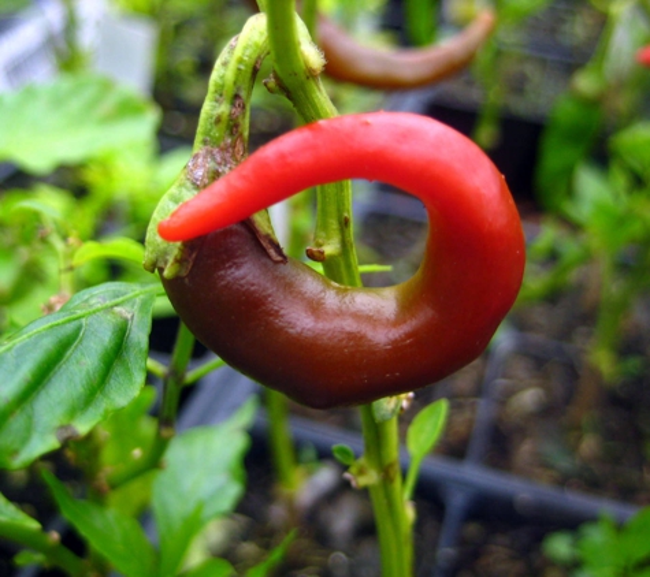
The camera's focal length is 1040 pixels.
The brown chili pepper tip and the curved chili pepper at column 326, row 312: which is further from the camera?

brown chili pepper tip

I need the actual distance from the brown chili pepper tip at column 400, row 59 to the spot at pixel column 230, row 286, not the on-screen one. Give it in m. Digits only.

0.141

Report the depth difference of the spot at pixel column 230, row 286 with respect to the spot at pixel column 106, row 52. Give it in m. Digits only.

-0.169

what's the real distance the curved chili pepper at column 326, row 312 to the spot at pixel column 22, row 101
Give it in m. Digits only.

0.115

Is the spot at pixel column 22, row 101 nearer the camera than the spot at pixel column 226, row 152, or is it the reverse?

spot at pixel column 226, row 152

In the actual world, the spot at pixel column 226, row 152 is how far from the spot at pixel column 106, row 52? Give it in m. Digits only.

0.184

